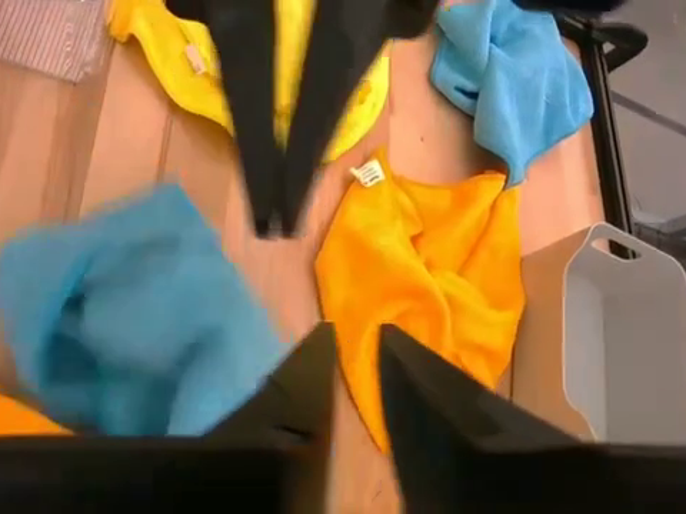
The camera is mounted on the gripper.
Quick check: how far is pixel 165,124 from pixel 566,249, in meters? 0.342m
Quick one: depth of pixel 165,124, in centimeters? 32.1cm
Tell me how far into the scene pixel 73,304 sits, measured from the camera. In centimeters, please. 23.7cm
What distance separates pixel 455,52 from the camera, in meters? 0.470m
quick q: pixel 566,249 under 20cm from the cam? no
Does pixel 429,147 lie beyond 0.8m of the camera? no
